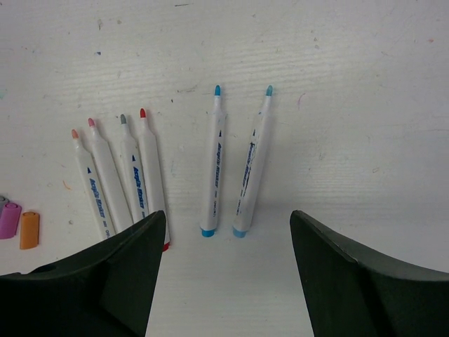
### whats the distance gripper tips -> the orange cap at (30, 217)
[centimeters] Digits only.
18.7

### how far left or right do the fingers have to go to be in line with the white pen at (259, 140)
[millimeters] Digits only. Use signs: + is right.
22

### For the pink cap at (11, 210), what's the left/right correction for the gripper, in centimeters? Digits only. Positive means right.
-18.4

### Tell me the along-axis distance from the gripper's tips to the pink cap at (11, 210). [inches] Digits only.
1.6

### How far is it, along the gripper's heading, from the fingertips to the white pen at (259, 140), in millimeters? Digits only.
60

